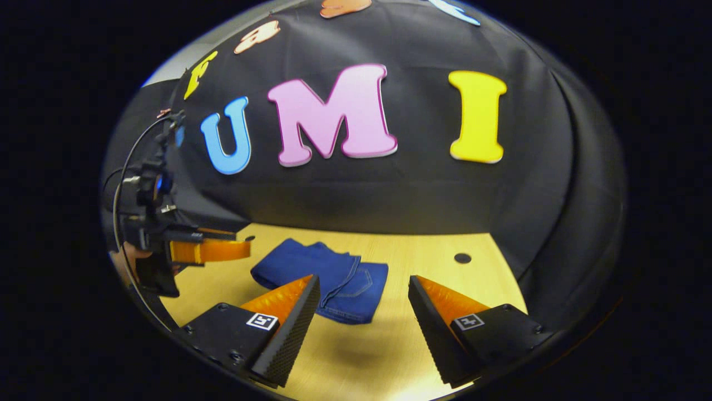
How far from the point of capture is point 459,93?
31.6 cm

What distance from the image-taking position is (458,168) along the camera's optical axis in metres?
0.424

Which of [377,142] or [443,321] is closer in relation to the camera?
[443,321]

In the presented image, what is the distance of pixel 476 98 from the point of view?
30.5cm

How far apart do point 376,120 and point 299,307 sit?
1.517ft

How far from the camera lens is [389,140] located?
17.01 inches

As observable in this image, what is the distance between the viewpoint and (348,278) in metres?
0.416

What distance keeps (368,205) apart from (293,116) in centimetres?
39.1

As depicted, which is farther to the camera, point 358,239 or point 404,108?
point 358,239

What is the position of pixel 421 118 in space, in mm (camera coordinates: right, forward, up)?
(164, 385, 251)

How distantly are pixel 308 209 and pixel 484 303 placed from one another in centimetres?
63.3

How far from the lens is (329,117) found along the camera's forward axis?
431mm

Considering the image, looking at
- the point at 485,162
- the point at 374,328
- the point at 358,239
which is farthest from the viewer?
the point at 358,239

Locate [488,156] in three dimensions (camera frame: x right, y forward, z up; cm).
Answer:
(36.3, 37.9, 15.1)

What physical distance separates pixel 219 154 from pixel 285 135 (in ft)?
1.155

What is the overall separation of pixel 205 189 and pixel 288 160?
63.2 centimetres

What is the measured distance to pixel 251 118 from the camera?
46.2 cm

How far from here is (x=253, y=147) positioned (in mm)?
513

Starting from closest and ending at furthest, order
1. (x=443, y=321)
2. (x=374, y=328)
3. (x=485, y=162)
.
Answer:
(x=443, y=321) → (x=374, y=328) → (x=485, y=162)

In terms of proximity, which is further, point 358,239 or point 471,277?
point 358,239

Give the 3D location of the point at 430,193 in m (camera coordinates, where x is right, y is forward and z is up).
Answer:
(0.212, 0.485, 0.038)

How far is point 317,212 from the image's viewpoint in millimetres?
619

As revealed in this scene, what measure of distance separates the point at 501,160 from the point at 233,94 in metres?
0.933
